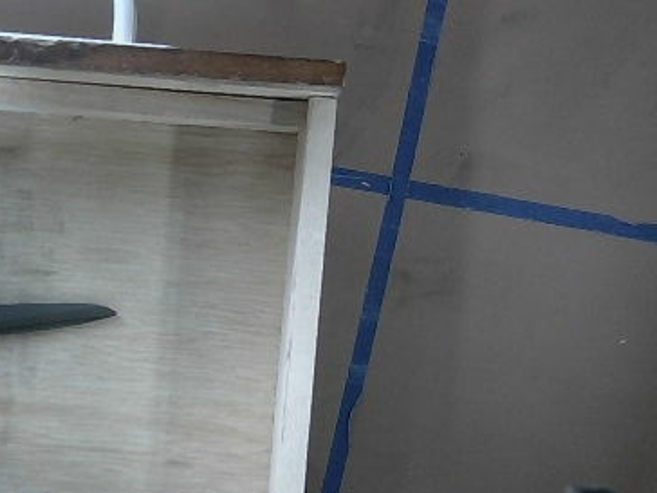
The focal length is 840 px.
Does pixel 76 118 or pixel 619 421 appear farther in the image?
pixel 619 421

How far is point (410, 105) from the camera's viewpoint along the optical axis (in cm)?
43.3

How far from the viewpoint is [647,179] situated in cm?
45.2

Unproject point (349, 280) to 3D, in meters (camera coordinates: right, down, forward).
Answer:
(0.011, 0.018, 0.453)

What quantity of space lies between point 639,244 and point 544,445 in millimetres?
121

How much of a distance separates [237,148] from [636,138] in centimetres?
22.4

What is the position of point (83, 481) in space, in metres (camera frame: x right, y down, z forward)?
(-0.099, 0.096, 0.337)

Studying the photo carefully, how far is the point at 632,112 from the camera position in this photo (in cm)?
44.4

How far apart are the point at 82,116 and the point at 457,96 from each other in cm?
19.9

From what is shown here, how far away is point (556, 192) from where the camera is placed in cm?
45.0

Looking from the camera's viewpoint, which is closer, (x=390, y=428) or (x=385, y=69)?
(x=385, y=69)

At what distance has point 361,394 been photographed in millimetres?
468

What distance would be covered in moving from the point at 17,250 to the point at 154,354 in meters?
0.07

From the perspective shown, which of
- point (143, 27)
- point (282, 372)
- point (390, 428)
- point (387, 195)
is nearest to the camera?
point (282, 372)

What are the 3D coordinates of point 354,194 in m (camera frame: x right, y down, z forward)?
(0.013, -0.028, 0.442)

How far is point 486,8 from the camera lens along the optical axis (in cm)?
42.5

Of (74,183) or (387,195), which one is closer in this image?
(74,183)

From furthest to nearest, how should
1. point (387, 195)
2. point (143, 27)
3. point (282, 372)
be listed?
point (387, 195), point (143, 27), point (282, 372)

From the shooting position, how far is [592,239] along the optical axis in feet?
1.50

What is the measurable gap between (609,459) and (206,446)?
25.3cm

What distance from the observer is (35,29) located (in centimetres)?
40.9

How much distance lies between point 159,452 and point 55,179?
0.389 feet

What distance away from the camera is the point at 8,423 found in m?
0.33
